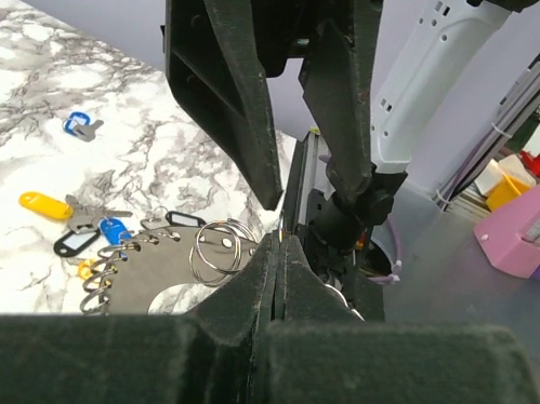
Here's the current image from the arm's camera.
What's the range from the camera to the blue-tagged key at 115,230 (centimeters)? -> Roughly 41.7 centimeters.
how far till the fingertips are even with the yellow tag at 35,202
Give it in centimeters. -> Roughly 16.5 centimeters.
For alignment with the blue-tagged key at 115,230, is a rightward move of the end effector required? Write 1 for yes and 0 for no. -> 0
The yellow tag at 35,202 sideways from the fingers: how far (centimeters)? -> Left: 24.3 centimeters.
